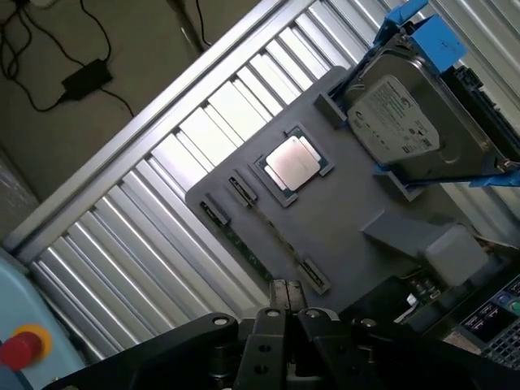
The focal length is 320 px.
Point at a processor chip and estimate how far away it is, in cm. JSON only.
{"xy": [293, 162], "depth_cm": 30.7}
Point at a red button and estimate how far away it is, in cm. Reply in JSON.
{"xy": [22, 348], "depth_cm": 27.8}
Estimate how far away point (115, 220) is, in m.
0.331
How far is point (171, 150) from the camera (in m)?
0.327
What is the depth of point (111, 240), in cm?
33.1
